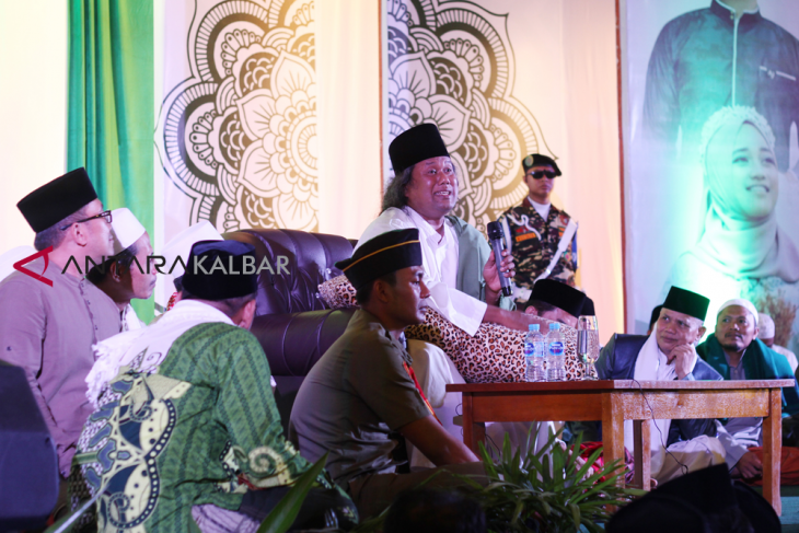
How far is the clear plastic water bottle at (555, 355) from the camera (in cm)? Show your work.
Edge pixels: (554, 322), (556, 381)
Physical span: about 20.8 cm
Apparent span = sqrt((556 - 554)^2 + (381 - 322)^2) = 59 px
Focal length: about 1580 px
Distance from the camera = focal length * physical span / apparent span = 1580 * 20.8 / 59 = 557.0 cm
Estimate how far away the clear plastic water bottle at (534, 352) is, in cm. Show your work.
Edge pixels: (533, 323), (535, 381)
Physical span: about 20.8 cm
Apparent span = sqrt((535 - 533)^2 + (381 - 323)^2) = 58 px
Distance from the camera = focal length * physical span / apparent span = 1580 * 20.8 / 58 = 566.6 cm
